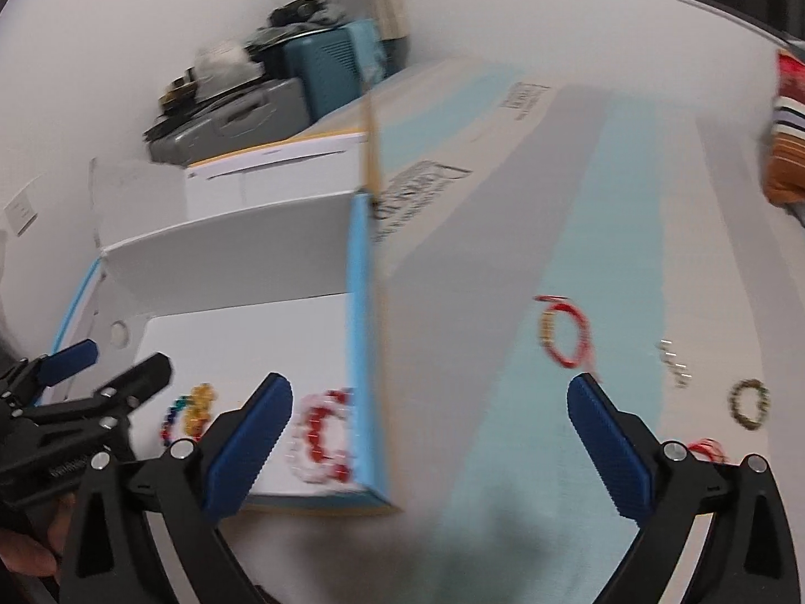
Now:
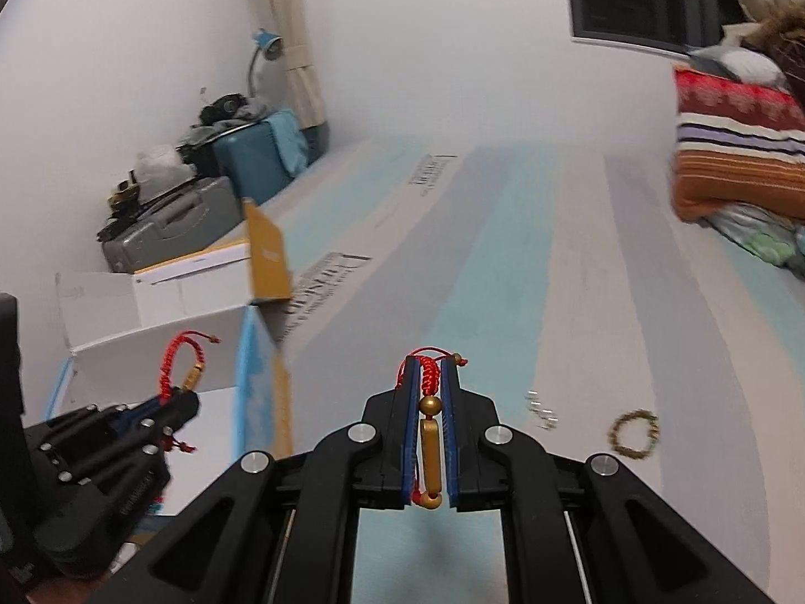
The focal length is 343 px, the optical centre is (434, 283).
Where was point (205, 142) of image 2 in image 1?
[276, 42]
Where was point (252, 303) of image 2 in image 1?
[362, 191]
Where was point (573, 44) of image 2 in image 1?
[676, 2]
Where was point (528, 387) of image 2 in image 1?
[660, 337]
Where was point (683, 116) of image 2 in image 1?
[783, 100]
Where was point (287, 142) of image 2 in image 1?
[364, 51]
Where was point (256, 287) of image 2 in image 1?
[367, 175]
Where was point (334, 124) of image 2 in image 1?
[416, 39]
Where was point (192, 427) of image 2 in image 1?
[250, 346]
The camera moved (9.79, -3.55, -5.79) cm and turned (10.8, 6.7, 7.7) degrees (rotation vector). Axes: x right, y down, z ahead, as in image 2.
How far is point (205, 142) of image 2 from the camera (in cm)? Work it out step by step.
In image 1: (276, 42)
Lens distortion: too large to triangulate
Depth by eye: about 86.4 cm
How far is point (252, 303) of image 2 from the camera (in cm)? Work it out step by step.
In image 1: (362, 191)
Lens distortion: too large to triangulate
Depth by eye: about 34.1 cm
